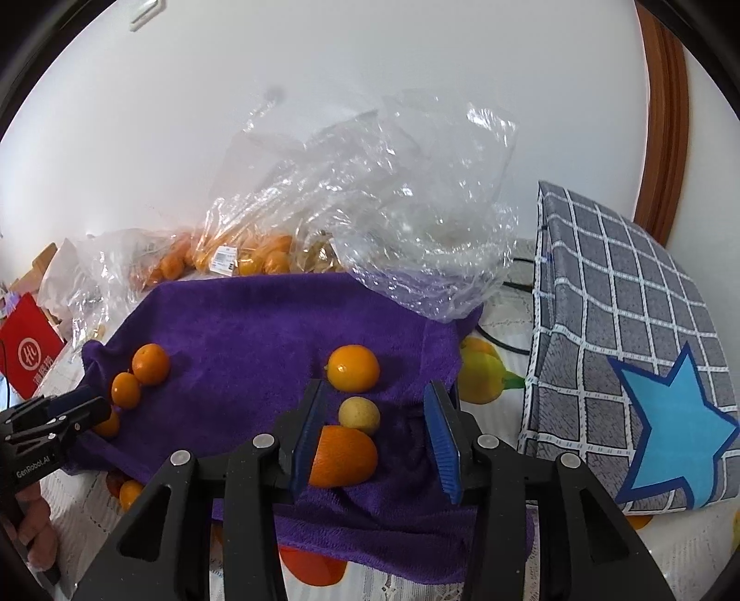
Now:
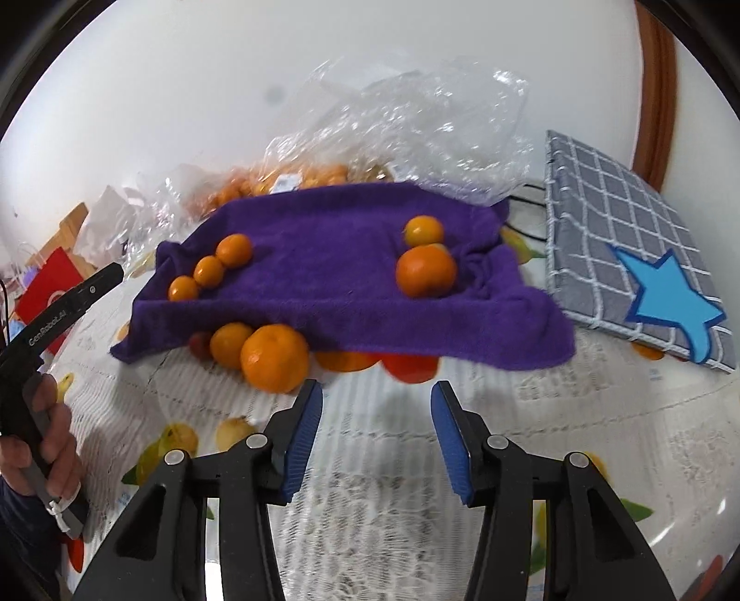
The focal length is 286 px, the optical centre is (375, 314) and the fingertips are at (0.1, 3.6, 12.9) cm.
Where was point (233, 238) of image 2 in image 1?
[148, 349]
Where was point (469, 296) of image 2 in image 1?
[392, 488]
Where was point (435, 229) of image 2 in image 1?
[366, 368]
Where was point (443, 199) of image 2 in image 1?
[391, 303]
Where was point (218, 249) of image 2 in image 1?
[134, 362]
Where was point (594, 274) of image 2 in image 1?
[584, 429]
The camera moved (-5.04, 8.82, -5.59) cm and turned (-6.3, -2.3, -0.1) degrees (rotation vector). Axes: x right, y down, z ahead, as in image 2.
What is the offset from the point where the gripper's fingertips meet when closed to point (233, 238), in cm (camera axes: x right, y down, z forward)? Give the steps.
Match in image 1: (148, 349)
Lens distortion: too large to triangulate
Estimated depth ≈ 25.8 cm
Right of the camera ≈ -14.5 cm
Down from the camera ≈ -7.8 cm
Offset = (right, down, depth) - fingertips = (-14.5, -7.8, 25.8) - (0.1, 3.6, 12.9) = (-14.6, -11.4, 12.9) cm
Between the fingers? no
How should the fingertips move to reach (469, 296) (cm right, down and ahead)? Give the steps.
Match in image 1: (392, 488)
Lens distortion: too large to triangulate
Estimated depth ≈ 19.9 cm
Right of the camera ≈ 6.8 cm
Down from the camera ≈ -1.3 cm
Offset = (right, down, depth) - fingertips = (6.8, -1.3, 19.9) - (0.1, 3.6, 12.9) = (6.7, -4.9, 7.0) cm
Between the fingers? no
